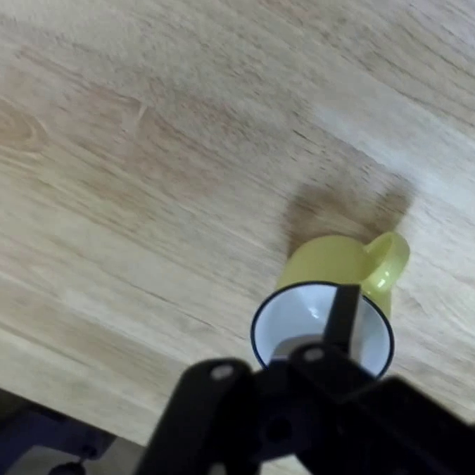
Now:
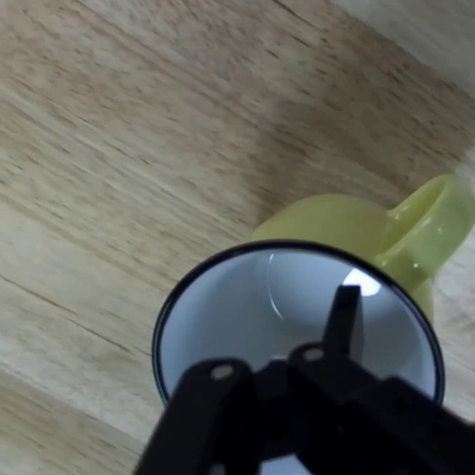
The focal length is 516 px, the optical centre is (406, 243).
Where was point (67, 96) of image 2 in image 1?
[173, 183]
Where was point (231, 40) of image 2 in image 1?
[269, 152]
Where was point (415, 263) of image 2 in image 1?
[379, 284]
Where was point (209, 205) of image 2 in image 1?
[258, 241]
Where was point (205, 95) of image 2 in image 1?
[255, 181]
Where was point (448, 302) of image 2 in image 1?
[402, 291]
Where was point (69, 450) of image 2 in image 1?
[172, 385]
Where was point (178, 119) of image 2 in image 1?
[239, 194]
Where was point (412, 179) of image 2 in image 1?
[377, 224]
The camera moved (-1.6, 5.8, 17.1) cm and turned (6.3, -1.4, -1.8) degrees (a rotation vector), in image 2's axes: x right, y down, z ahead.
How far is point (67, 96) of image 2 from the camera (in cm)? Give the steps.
In image 1: (173, 183)
Lens distortion: small
Corrected for the turn = (173, 183) rotated by (-6.3, 1.4, 1.8) degrees = (191, 233)
Parallax in y = 233 - 96 = 137 px
Pixels from centre = 233 - 243 = -10 px
Depth = (focal length · move down - pixels from centre · move ahead) / parallax = (516 · 5.8 - (-10) · 17.1) / 137 = (2992.8 - (-171)) / 137 = 3163.8 / 137 = 23.1 cm
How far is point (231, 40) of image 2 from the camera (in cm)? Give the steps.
In image 1: (269, 152)
Lens distortion: small
Corrected for the turn = (269, 152) rotated by (-6.3, 1.4, 1.8) degrees = (286, 206)
Parallax in y = 206 - 40 = 166 px
Pixels from centre = 206 - 243 = -37 px
Depth = (focal length · move down - pixels from centre · move ahead) / parallax = (516 · 5.8 - (-37) · 17.1) / 166 = (2992.8 - (-632.7)) / 166 = 3625.5 / 166 = 21.8 cm
